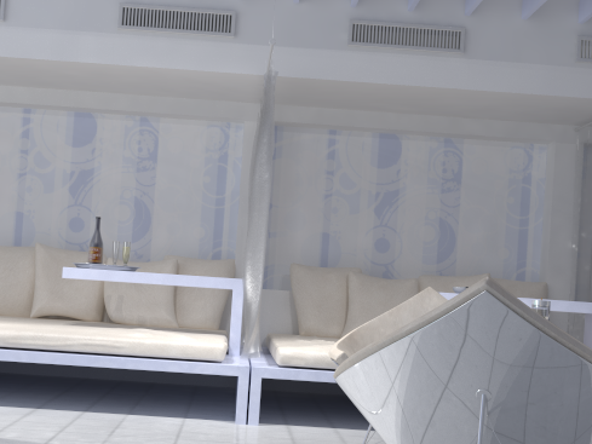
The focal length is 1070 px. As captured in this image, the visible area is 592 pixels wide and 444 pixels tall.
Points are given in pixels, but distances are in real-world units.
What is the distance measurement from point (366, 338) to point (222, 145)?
3309 mm

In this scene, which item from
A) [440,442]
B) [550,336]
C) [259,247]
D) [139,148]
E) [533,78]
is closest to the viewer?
[550,336]

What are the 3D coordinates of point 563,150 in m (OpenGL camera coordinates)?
(1.88, 0.50, -7.67)

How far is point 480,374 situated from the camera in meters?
2.65

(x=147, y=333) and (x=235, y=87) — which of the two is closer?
(x=147, y=333)

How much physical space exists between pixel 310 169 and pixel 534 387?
5204mm

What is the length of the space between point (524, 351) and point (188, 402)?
3960 mm

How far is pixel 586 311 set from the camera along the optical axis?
6374 mm

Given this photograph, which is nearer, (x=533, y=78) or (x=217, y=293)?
(x=533, y=78)

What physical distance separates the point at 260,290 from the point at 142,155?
2.47 metres

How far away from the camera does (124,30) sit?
6.55 meters

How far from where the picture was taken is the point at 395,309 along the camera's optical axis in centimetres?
486

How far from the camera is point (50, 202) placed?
765 cm

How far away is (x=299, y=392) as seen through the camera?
7426 millimetres

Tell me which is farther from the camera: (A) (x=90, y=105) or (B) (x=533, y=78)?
(A) (x=90, y=105)

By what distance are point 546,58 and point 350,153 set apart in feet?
5.47

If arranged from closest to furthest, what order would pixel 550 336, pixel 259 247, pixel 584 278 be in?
pixel 550 336 → pixel 259 247 → pixel 584 278

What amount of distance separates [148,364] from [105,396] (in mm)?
1018

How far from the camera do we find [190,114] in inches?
297

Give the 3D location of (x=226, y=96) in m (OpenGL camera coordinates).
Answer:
(-0.47, 0.86, -7.37)

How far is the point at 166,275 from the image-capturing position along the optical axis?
20.5ft

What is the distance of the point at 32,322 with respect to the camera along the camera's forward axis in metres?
6.52

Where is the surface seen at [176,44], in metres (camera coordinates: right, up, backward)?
(-0.73, 1.08, -6.56)
